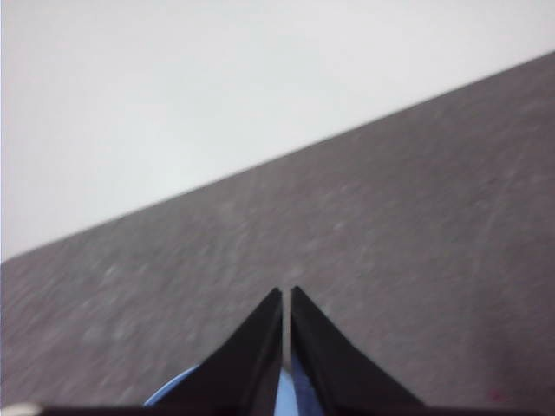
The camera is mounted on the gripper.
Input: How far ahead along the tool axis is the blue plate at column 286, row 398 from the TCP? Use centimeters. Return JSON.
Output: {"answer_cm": 14.5}
